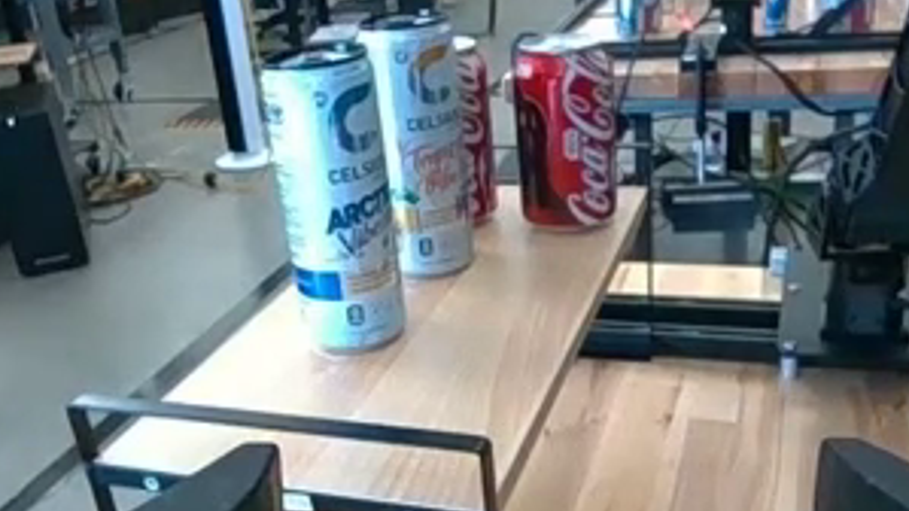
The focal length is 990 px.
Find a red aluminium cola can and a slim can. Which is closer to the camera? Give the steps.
Red aluminium cola can: pixel (566, 114), depth: about 62.6 cm
Slim can: pixel (317, 83), depth: about 47.4 cm
Compare the depths: 47.4 < 62.6
Closer to the camera: slim can
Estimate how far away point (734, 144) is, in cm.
235.9
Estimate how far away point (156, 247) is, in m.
3.738
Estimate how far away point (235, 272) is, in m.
3.449
